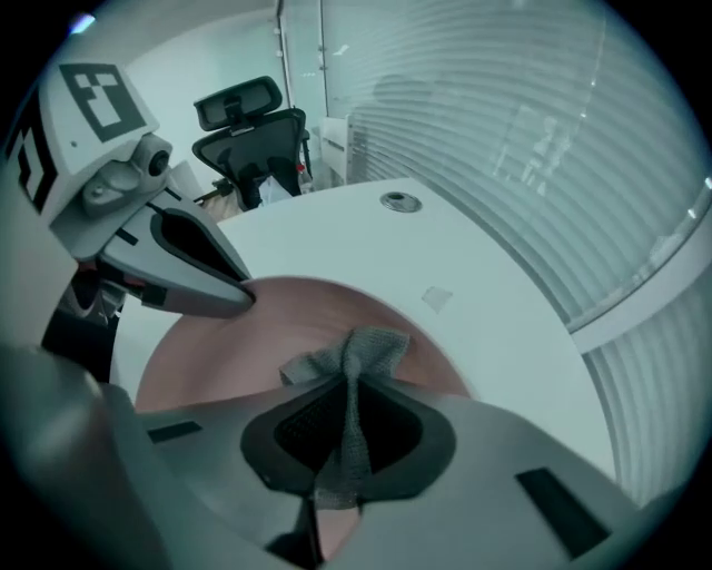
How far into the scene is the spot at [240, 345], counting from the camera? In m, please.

I'd estimate 0.119 m.

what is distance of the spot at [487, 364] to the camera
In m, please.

The camera is 0.113 m from the spot at [487, 364].

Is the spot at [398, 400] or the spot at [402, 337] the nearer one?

I'd say the spot at [398, 400].

